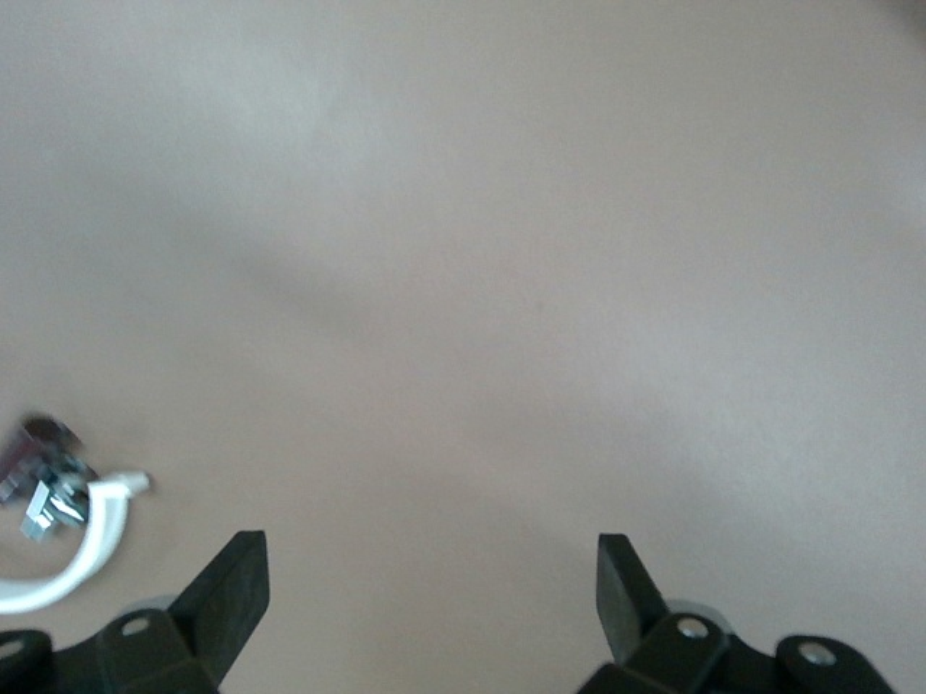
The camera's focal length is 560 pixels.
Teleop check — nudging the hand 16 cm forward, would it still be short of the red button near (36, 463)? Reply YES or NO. YES
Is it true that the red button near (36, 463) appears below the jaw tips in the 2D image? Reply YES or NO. NO
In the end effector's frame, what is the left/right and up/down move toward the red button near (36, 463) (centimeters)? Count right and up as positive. (-29, -3)
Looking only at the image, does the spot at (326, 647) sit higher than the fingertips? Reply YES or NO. NO
